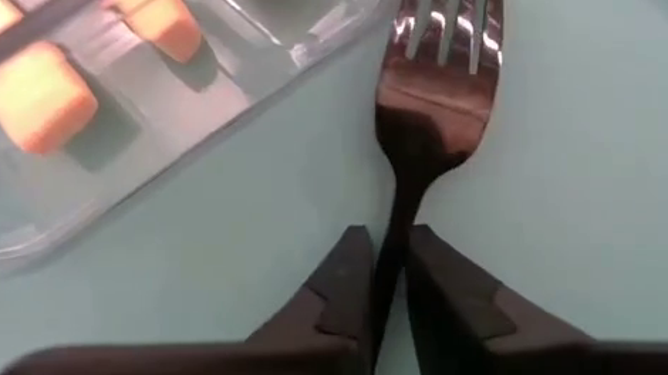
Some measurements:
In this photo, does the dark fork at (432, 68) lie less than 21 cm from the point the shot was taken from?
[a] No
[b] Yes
b
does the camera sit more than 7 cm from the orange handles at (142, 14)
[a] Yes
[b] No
a
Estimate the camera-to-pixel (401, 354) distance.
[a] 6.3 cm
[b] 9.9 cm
b
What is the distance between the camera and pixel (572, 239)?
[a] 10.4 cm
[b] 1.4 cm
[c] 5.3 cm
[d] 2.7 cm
a
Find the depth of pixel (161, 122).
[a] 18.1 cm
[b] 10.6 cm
b
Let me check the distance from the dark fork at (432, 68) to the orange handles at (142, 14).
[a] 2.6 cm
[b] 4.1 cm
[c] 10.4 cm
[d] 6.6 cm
d
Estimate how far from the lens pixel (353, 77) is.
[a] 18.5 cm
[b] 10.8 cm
b
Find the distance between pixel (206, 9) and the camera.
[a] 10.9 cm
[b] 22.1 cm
a
